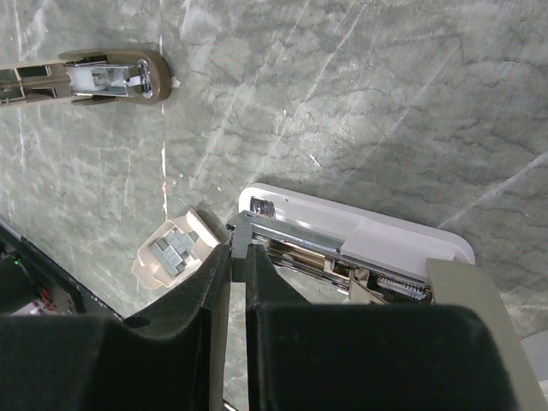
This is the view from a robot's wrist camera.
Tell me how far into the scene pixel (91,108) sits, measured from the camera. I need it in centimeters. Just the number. 24.1
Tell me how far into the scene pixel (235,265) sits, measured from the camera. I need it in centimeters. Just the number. 11.9
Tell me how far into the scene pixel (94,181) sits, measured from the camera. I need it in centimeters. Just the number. 27.9
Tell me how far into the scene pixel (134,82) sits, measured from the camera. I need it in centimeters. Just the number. 18.8
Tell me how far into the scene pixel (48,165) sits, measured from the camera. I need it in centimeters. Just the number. 31.2
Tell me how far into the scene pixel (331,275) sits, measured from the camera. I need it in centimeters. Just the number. 15.6
